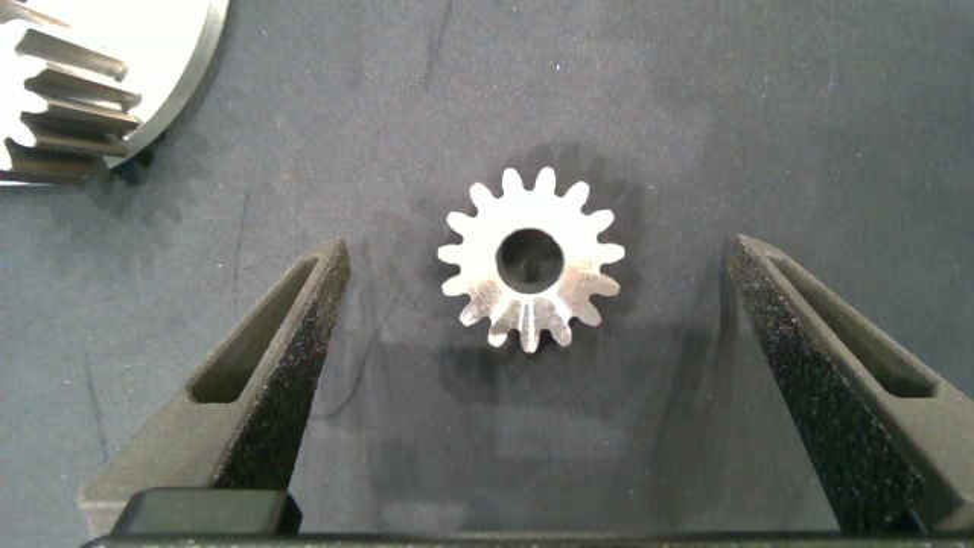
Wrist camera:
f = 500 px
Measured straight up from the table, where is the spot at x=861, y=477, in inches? 2.2 inches
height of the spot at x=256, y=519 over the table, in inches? 3.3 inches
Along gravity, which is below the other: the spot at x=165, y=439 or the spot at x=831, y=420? The spot at x=831, y=420
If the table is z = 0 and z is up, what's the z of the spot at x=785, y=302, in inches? 1.3 inches
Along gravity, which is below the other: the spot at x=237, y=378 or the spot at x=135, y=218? The spot at x=135, y=218
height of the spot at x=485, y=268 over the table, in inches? 1.0 inches
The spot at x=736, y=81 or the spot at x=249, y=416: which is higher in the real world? The spot at x=249, y=416
